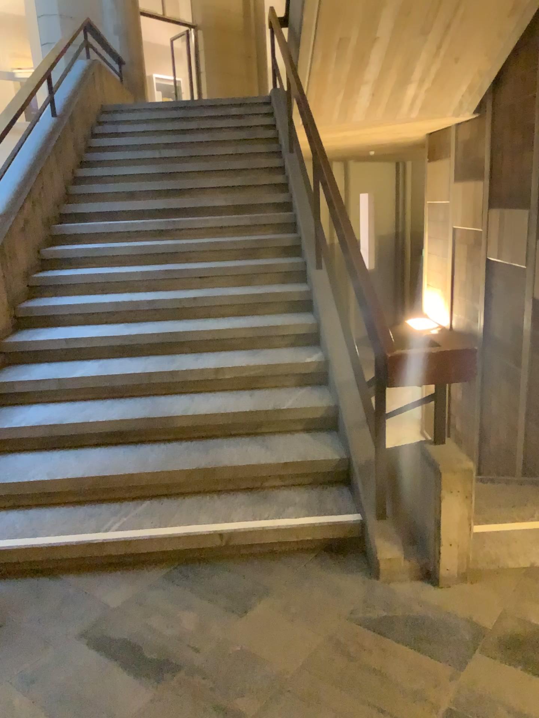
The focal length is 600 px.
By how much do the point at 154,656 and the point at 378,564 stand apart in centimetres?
95

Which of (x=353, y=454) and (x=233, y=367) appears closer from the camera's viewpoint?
(x=353, y=454)

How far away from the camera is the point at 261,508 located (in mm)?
2693

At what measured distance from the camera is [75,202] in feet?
16.2

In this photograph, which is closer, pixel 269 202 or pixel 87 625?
pixel 87 625

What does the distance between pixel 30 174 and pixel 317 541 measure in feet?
11.0

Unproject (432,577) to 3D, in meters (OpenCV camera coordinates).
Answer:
(0.64, 0.89, 2.34)

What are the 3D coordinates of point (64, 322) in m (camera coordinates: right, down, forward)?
(-1.29, -0.18, 3.78)

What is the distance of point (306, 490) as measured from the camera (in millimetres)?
2832

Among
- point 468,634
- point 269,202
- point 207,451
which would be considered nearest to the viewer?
point 468,634

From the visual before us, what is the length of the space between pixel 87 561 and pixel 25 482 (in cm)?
60

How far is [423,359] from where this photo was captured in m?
2.10

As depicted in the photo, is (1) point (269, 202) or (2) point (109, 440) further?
(1) point (269, 202)

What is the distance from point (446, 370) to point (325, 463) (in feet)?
3.17

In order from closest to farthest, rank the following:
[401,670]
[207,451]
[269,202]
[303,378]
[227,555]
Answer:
[401,670]
[227,555]
[207,451]
[303,378]
[269,202]

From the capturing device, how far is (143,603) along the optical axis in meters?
2.30

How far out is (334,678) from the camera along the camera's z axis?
1898 millimetres

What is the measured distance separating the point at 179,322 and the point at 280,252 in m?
1.12

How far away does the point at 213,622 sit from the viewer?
2.17 metres

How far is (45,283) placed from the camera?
4.10 metres

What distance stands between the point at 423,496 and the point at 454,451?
1.14 ft

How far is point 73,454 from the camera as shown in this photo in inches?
119

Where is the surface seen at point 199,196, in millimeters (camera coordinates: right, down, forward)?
(-573, -1286, 4941)
